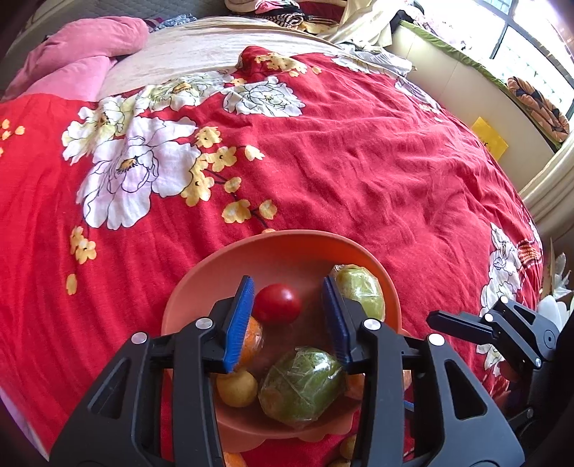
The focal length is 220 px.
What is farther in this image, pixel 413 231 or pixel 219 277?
pixel 413 231

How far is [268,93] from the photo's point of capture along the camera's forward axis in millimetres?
257

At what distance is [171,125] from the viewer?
21.4 centimetres

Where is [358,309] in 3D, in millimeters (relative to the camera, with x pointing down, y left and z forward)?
(35, -32, 89)

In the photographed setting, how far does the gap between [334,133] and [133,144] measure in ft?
0.727

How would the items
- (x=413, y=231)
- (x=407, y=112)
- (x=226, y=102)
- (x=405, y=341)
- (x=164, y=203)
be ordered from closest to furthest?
(x=405, y=341)
(x=164, y=203)
(x=413, y=231)
(x=226, y=102)
(x=407, y=112)

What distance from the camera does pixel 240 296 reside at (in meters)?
0.098

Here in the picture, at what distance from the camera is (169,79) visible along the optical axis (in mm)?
315

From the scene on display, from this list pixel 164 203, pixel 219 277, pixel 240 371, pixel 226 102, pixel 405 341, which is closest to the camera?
pixel 405 341

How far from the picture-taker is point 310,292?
0.147 meters

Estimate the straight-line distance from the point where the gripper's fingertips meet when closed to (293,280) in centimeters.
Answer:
1.8

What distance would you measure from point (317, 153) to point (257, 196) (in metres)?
0.080

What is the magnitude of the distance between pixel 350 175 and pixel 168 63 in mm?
547

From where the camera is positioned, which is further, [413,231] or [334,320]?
[413,231]

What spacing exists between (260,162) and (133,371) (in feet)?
0.566

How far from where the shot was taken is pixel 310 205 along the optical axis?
0.175 meters

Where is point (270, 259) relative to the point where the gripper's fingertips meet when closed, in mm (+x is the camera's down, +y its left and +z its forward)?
(-15, 10, 15)

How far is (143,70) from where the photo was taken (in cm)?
35.5

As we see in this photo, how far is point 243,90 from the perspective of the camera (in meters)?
0.246

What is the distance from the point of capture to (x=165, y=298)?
13.2cm

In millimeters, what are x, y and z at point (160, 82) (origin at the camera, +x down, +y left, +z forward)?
(-287, 246, 307)

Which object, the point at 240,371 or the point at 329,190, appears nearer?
the point at 240,371

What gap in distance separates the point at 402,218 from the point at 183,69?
0.505 meters

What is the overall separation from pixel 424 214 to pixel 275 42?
25.74 inches

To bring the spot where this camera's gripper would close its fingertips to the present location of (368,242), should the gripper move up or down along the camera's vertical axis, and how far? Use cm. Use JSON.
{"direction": "up", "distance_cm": 2.4}

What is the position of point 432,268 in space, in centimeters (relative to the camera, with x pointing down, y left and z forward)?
(3.3, -12.6, 15.9)

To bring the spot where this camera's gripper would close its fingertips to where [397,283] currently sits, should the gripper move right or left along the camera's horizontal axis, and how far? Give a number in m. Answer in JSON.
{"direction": "right", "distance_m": 0.086}
